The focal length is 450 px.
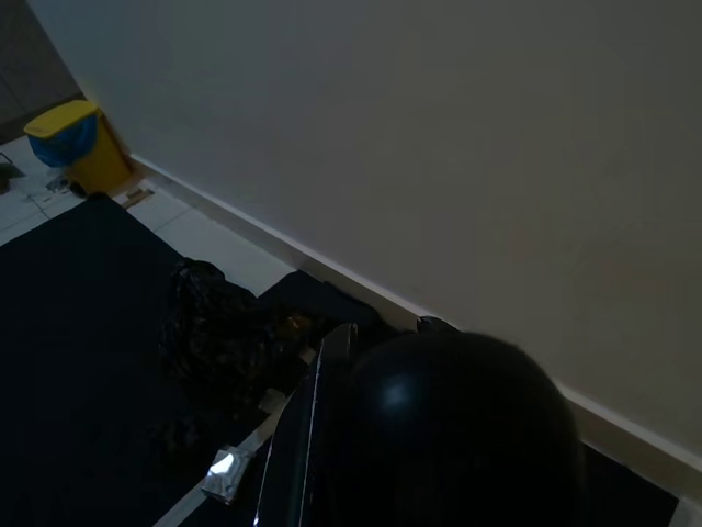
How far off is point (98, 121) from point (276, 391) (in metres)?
1.14

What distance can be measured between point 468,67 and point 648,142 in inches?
7.22

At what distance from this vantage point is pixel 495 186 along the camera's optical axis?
0.53 m

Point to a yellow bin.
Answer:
[77,143]

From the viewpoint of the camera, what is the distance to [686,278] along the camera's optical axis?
435 mm

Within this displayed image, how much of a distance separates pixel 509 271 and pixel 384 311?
32.7cm

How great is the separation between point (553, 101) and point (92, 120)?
4.748 ft

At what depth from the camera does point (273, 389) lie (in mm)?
826

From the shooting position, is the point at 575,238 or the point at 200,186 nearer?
the point at 575,238

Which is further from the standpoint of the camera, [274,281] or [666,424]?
[274,281]

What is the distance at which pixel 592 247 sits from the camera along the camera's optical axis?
48.7 cm

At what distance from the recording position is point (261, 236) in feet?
3.64

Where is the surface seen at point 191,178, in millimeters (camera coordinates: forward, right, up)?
(1243, -439, 220)

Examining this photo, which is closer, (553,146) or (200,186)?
(553,146)

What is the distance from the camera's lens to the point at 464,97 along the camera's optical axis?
48.6 centimetres

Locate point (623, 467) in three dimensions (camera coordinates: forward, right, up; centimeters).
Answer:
(63.9, 39.5, -30.1)

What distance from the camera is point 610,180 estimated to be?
0.43 metres

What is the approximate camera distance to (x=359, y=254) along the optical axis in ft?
2.79
